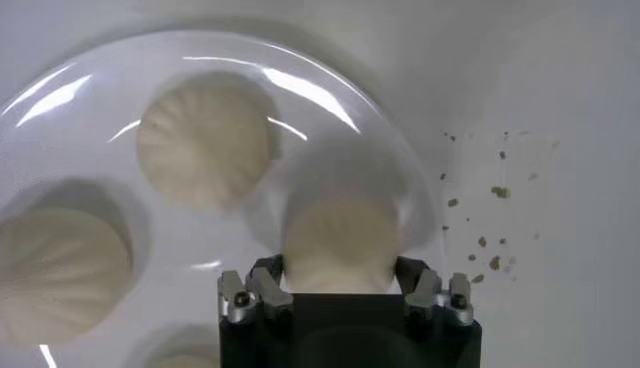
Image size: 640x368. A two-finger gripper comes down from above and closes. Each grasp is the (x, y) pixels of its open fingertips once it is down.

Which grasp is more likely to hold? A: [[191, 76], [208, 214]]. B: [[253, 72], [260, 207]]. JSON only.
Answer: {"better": "A", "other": "slips"}

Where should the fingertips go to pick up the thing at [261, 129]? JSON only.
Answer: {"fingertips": [[166, 83], [242, 206]]}

